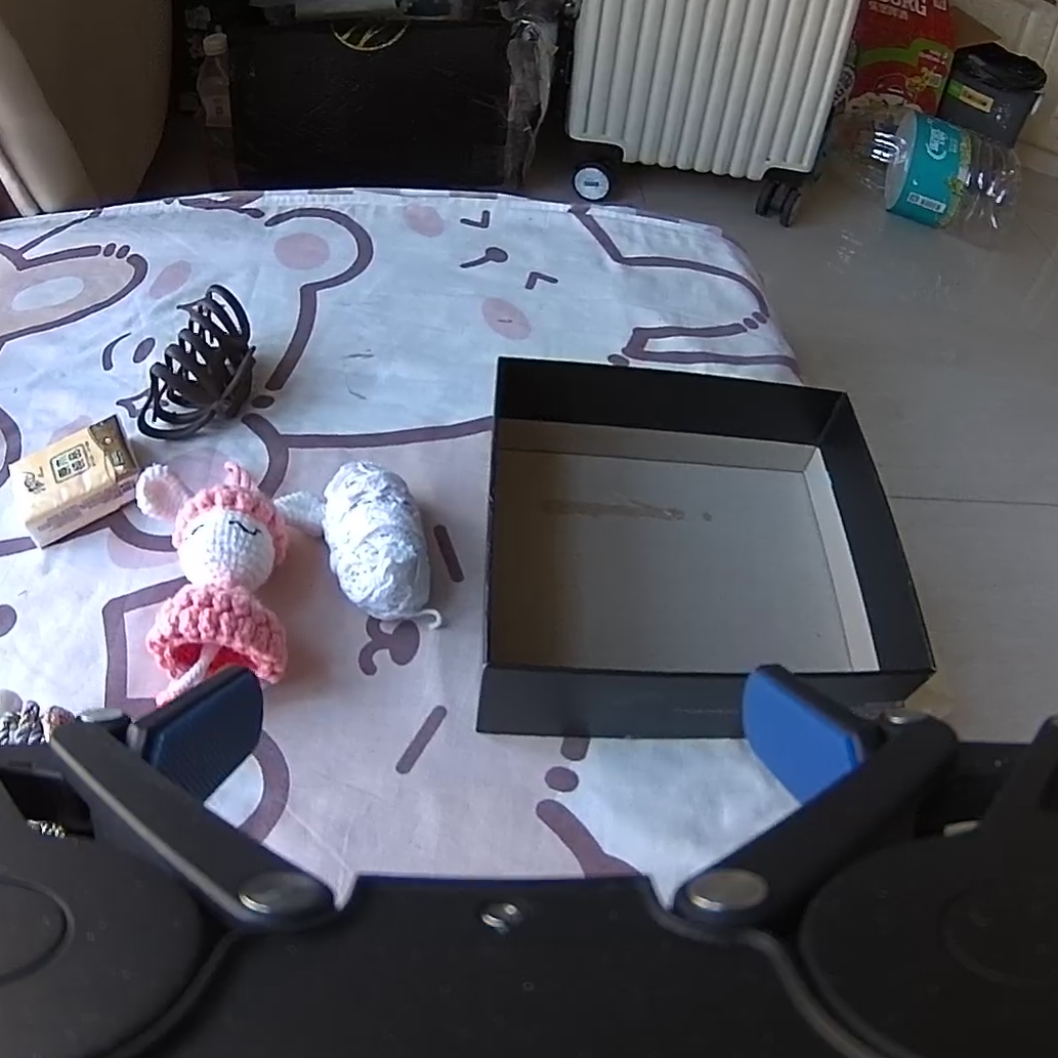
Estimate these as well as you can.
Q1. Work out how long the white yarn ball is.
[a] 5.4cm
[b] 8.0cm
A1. b

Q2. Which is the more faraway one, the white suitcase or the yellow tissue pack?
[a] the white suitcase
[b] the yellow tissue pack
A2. a

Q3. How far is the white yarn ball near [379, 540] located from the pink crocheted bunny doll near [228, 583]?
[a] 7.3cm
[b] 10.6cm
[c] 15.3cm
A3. a

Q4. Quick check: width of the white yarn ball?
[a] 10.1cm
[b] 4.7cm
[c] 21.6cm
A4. b

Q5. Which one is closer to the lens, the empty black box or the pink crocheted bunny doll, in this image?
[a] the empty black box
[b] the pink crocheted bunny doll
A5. b

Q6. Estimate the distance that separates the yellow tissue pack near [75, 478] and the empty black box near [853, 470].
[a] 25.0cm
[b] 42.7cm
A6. b

